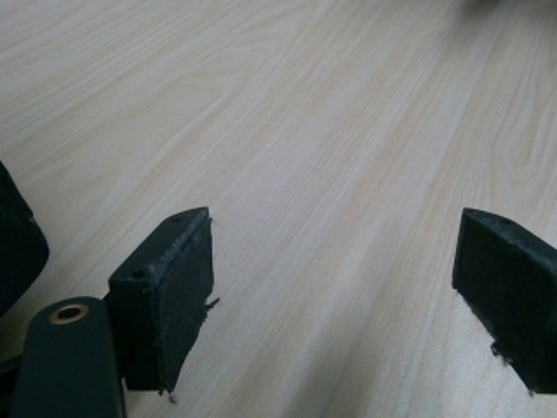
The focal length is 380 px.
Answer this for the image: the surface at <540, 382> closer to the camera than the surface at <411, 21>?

yep

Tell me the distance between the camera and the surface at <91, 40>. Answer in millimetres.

249 millimetres

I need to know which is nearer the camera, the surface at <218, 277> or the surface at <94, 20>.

the surface at <218, 277>

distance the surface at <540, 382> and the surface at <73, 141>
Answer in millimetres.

209 millimetres

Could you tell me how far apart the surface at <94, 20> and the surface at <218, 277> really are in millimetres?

218 millimetres

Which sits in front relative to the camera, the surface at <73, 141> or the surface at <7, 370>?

the surface at <7, 370>

